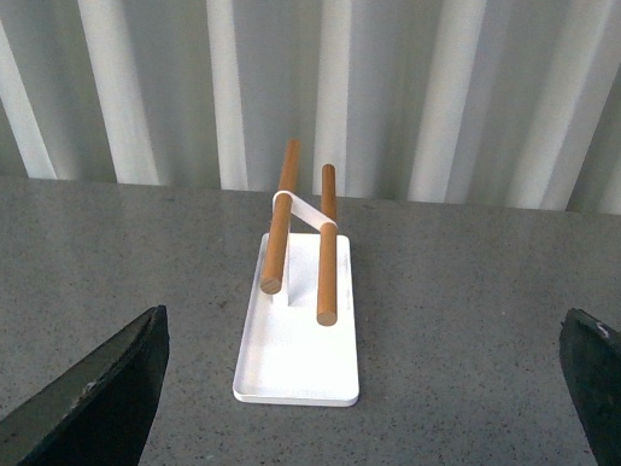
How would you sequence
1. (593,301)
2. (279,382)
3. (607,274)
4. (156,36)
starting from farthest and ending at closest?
(156,36), (607,274), (593,301), (279,382)

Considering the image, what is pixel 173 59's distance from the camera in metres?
0.650

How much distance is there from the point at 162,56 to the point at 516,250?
1.747 feet

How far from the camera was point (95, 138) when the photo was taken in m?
0.720

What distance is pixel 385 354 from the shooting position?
0.454 m

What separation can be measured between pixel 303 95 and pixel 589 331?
0.611m

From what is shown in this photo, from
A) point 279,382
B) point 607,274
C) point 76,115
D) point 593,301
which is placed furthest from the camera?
point 76,115

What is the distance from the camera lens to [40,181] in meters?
0.720

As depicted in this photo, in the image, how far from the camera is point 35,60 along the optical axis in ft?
2.062

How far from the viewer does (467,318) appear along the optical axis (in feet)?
1.645

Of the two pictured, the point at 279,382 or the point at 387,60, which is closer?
the point at 279,382

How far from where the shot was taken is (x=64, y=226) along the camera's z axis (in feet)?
2.040

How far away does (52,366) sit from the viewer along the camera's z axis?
1.409ft

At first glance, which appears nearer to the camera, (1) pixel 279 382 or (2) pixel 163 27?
(1) pixel 279 382

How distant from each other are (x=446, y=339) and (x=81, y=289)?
0.386m

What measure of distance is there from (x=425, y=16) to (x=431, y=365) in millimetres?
415

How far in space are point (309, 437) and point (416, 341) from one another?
0.493 ft

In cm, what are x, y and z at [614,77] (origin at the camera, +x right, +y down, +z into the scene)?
(39.4, -20.1, 61.0)

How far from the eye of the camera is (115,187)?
2.345ft

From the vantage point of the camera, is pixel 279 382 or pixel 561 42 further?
pixel 561 42

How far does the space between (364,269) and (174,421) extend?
271mm

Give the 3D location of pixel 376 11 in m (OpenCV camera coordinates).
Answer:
(0.079, -0.264, 0.567)

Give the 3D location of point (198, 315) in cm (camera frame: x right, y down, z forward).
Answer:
(-11.3, 8.4, 49.0)
